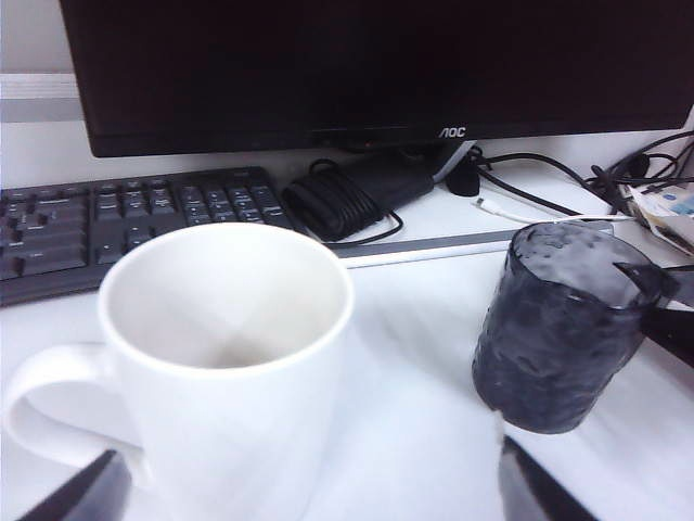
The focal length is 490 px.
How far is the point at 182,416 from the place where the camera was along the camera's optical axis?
0.500 feet

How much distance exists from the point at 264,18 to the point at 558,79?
0.25m

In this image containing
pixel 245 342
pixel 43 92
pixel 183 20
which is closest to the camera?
pixel 245 342

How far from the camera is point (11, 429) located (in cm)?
17.7

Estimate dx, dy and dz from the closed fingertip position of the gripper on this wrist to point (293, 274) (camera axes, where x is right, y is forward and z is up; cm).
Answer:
(-1.6, 10.5, 3.3)

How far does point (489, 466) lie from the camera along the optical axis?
264 mm

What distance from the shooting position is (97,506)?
0.08 metres

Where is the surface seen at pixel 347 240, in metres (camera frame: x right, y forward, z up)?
(-0.007, 0.422, 0.018)

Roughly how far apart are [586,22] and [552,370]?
294mm

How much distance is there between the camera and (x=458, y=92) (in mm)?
391

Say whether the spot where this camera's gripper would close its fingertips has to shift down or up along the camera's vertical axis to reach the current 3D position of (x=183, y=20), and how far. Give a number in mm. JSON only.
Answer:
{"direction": "up", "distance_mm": 185}

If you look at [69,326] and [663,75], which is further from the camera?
[663,75]

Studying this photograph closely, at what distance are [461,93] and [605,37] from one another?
5.20 inches

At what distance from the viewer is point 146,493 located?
23.2cm

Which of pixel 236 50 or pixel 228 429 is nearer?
pixel 228 429

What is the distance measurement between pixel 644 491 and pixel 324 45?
329 millimetres

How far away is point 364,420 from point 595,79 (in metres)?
0.35

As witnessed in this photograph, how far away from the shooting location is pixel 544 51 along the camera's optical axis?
395mm

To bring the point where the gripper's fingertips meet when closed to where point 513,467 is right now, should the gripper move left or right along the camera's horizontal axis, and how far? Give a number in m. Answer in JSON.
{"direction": "right", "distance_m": 0.037}

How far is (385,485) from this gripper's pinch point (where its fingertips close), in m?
0.17

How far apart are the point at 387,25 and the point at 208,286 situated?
24.2cm

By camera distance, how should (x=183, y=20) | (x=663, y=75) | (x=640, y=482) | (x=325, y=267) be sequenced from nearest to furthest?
(x=325, y=267)
(x=640, y=482)
(x=183, y=20)
(x=663, y=75)

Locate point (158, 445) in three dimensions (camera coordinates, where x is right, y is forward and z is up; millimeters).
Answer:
(-68, 170, -63)

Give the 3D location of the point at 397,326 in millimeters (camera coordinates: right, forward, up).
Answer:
(29, 347, -45)

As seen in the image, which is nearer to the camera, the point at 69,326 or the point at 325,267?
the point at 325,267

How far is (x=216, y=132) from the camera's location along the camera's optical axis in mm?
348

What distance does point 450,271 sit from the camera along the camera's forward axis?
0.41m
